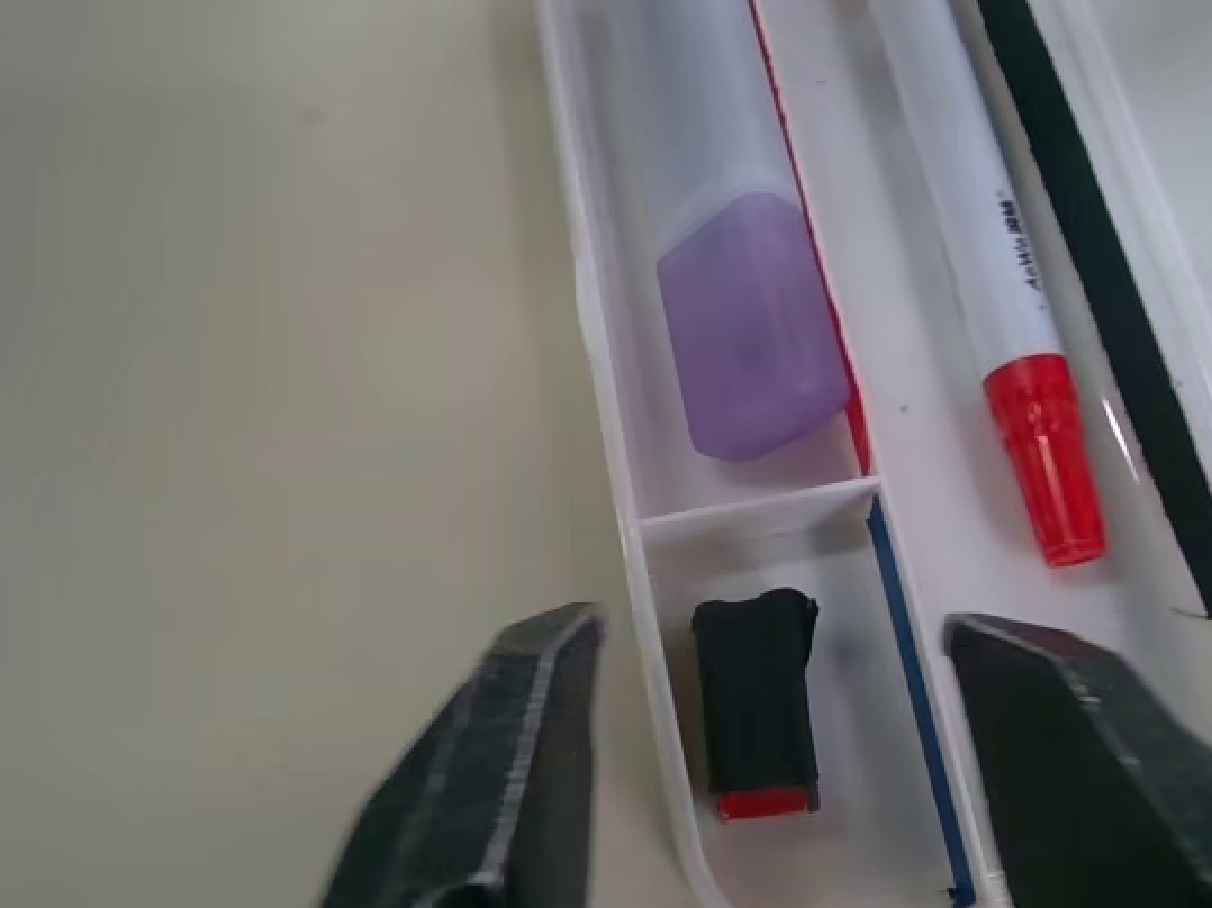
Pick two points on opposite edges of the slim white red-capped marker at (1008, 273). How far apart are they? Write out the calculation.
Actual span: about 1.2 cm
Opposite edges: (959, 288), (1037, 265)
Apparent span = sqrt((1037 - 959)^2 + (288 - 265)^2) = 81 px
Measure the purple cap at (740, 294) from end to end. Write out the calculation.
Actual span: about 3.9 cm
Opposite edges: (719, 209), (779, 449)
Apparent span = sqrt((779 - 719)^2 + (449 - 209)^2) = 247 px
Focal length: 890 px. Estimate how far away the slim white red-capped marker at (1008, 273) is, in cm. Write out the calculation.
Distance from the camera = focal length * actual span / apparent span = 890 * 1.2 / 81 = 13.2 cm
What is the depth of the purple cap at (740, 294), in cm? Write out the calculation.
Distance from the camera = focal length * actual span / apparent span = 890 * 3.9 / 247 = 14.1 cm
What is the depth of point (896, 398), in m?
0.148
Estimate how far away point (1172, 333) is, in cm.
13.9
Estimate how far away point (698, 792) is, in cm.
12.9
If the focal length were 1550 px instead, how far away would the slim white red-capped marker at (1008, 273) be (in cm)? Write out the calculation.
Distance from the camera = focal length * actual span / apparent span = 1550 * 1.2 / 81 = 23.0 cm
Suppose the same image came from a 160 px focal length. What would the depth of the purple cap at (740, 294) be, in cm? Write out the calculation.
Distance from the camera = focal length * actual span / apparent span = 160 * 3.9 / 247 = 2.5 cm
